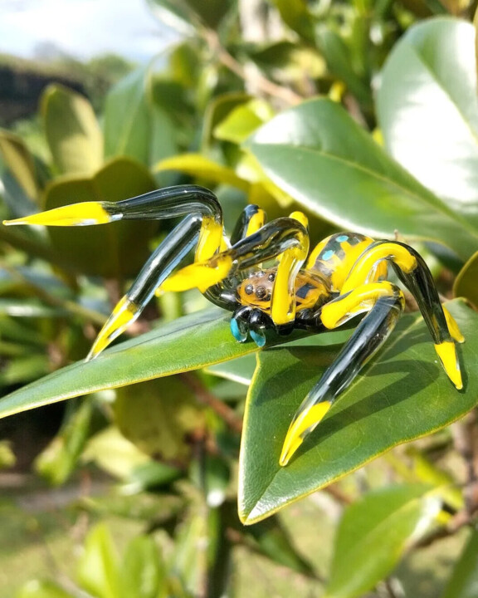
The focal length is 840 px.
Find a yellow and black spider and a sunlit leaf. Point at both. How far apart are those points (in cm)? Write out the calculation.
Yellow and black spider: pixel (276, 285), depth ≈ 16.5 cm
Sunlit leaf: pixel (71, 131), depth ≈ 33.2 cm
Difference in the image plane ≈ 9.7 cm
Depth difference = 33.2 − 16.5 = 16.7 cm
Distance = √(difference in the image plane² + depth difference²) = √(9.7² + 16.7²) = 19.3 cm
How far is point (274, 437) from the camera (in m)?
0.153
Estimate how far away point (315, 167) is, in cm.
22.7
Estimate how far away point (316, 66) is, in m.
0.401
